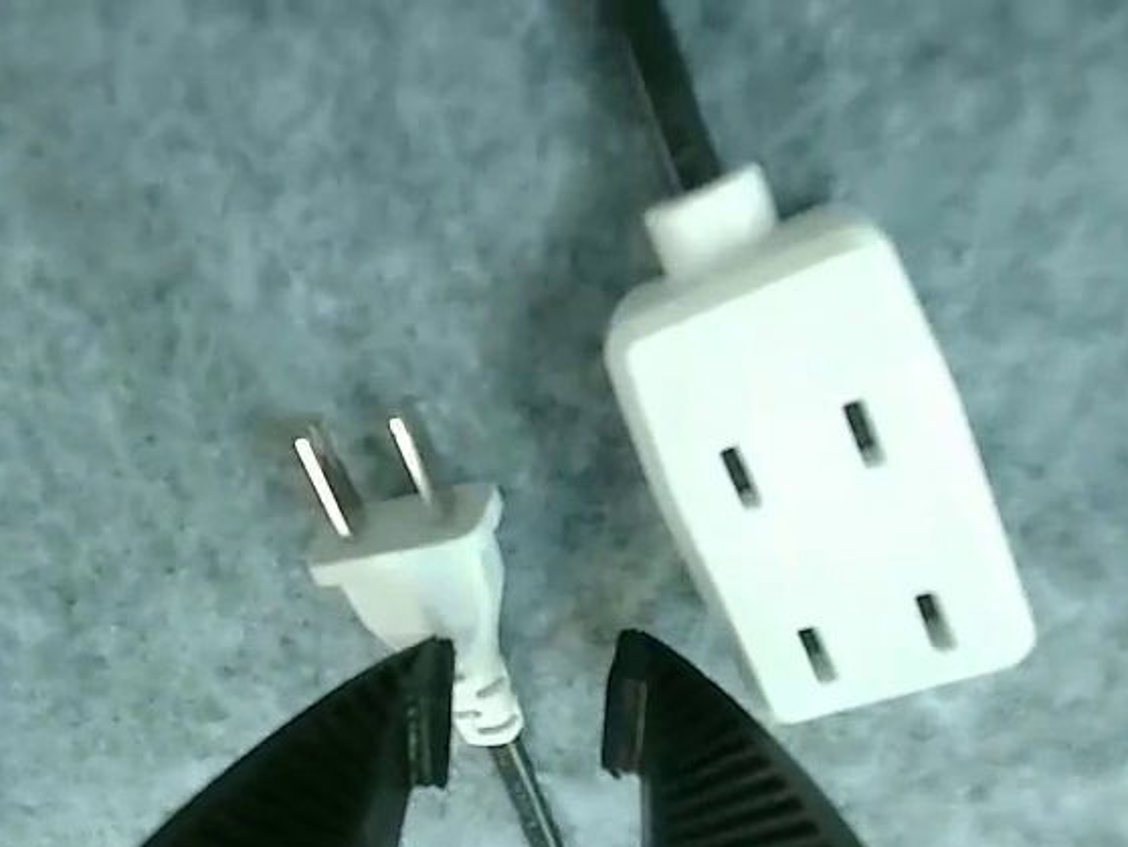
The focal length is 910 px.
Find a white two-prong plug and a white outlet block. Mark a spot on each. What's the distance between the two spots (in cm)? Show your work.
White two-prong plug: at (413, 569), depth ≈ 11.4 cm
White outlet block: at (817, 455), depth ≈ 9.0 cm
Offset in the image plane ≈ 4.5 cm
Depth offset = 11.4 - 9.0 = 2.4 cm
Distance = √(offset in the image plane² + depth offset²) = √(4.5² + 2.4²) = 5.1 cm
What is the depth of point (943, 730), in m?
0.117
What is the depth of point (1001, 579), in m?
0.093
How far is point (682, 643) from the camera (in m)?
0.119
